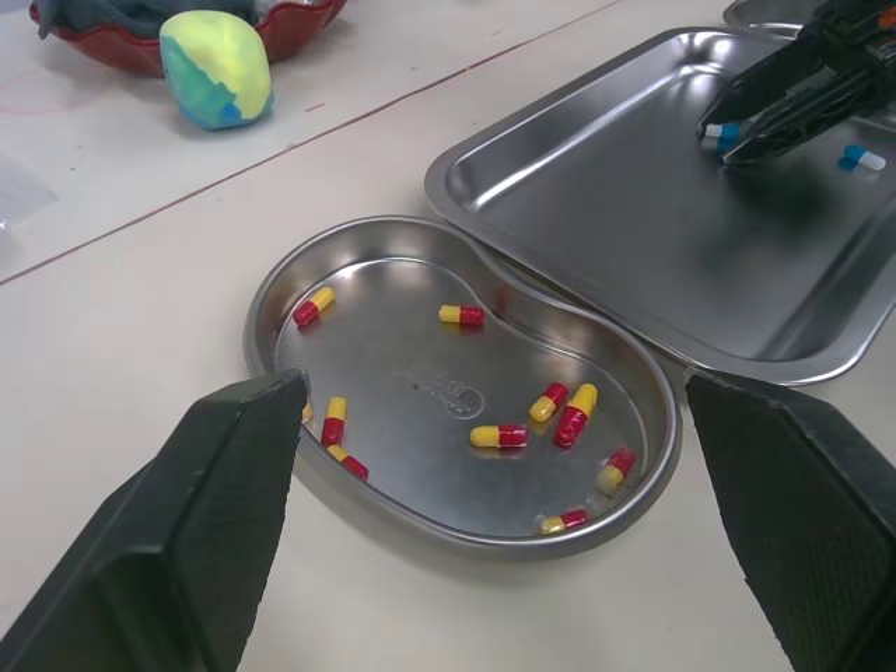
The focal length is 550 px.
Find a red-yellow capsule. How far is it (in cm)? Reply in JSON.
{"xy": [303, 315], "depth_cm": 24.3}
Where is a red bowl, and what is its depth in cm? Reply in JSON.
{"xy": [290, 27], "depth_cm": 39.6}
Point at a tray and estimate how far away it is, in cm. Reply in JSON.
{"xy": [422, 381], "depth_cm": 22.7}
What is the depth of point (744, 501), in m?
0.081
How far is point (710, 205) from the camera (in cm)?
29.9
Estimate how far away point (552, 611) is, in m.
0.161
